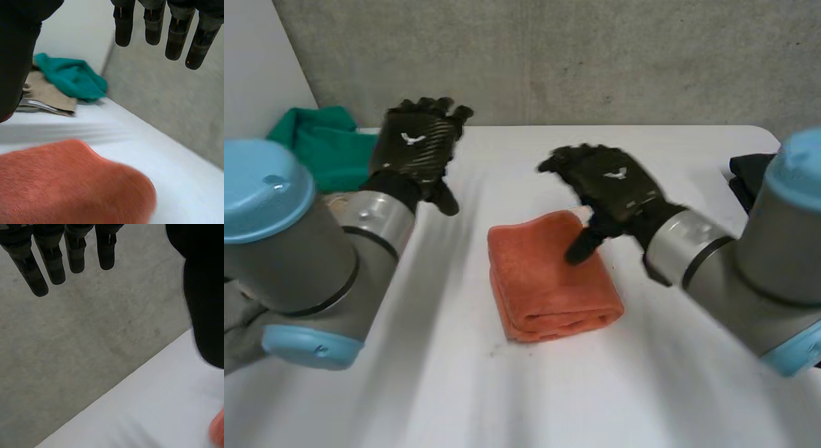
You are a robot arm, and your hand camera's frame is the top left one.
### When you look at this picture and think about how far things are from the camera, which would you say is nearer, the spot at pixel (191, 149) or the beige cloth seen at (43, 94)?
The beige cloth seen at (43, 94)

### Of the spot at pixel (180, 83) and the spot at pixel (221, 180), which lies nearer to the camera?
The spot at pixel (221, 180)

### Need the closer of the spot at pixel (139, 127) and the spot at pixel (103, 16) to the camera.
The spot at pixel (139, 127)

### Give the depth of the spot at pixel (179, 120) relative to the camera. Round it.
68 centimetres

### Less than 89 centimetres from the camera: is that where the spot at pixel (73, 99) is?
Yes

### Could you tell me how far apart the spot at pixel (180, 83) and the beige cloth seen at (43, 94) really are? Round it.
48 centimetres

